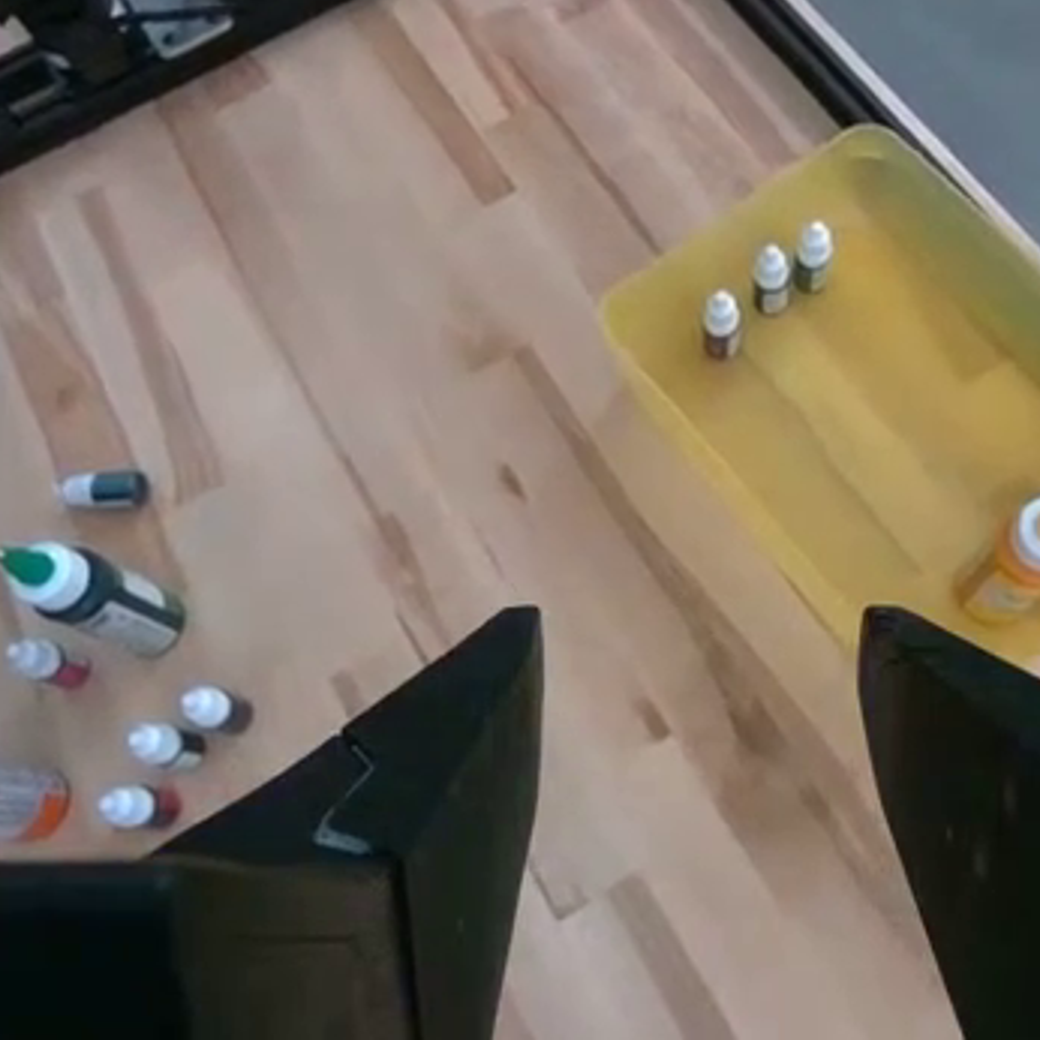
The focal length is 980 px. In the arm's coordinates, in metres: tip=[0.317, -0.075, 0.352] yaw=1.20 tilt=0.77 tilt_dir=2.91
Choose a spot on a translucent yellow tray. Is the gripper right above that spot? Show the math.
Translucent yellow tray: at (918, 398)
Spot straight below the gripper: (757, 847)
Offset right in the picture ~ 0.094 m
Offset up in the picture ~ 0.223 m
Picture right, in the arm's axes = (cos(yaw), sin(yaw)) = (cos(1.20), sin(1.20)) = (0.362, 0.932)
Picture up, in the arm's axes = (-sin(yaw), cos(yaw)) = (-0.932, 0.362)
Move = offset right * picture right + offset up * picture up = 0.094 * (0.362, 0.932) + 0.223 * (-0.932, 0.362) = (-0.174, 0.168) m
Target = tip + move = (0.317, -0.075) + (-0.174, 0.168) = (0.143, 0.093) m
Distance to move = sqrt((-0.174)**2 + 0.168**2) = 0.242 m
Lined up (within 0.02 m)? 0.242 >= 0.02, so no
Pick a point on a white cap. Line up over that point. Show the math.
White cap: at (725, 314)
Spot straight below the gripper: (757, 847)
Offset right in the picture ~ -0.004 m
Offset up in the picture ~ 0.254 m
Picture right, in the arm's axes = (cos(yaw), sin(yaw)) = (cos(1.20), sin(1.20)) = (0.362, 0.932)
Picture up, in the arm's axes = (-sin(yaw), cos(yaw)) = (-0.932, 0.362)
Move = offset right * picture right + offset up * picture up = -0.004 * (0.362, 0.932) + 0.254 * (-0.932, 0.362) = (-0.238, 0.088) m
Target = tip + move = (0.317, -0.075) + (-0.238, 0.088) = (0.079, 0.013) m
Distance to move = sqrt((-0.238)**2 + 0.088**2) = 0.254 m
Lined up before the move (within 0.02 m)? 0.254 >= 0.02, so no
